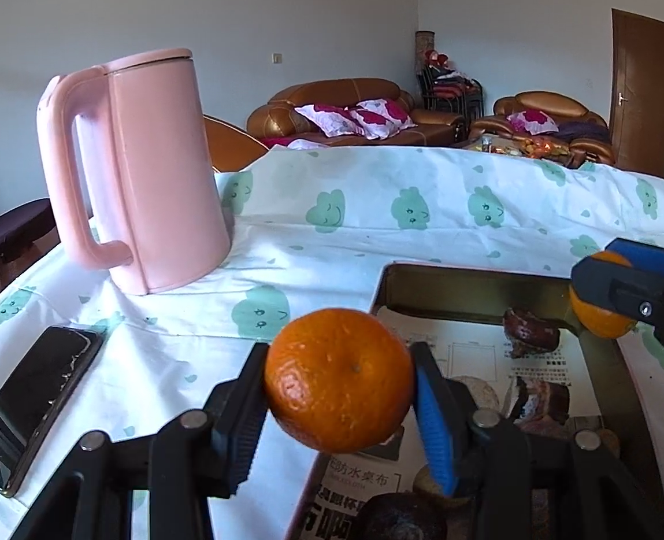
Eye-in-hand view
pixel 619,141 camera range	293.5 cm
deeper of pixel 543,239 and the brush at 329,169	brush not visible
mandarin (x, y)	338,378
pixel 324,448 observed depth	9.1 cm
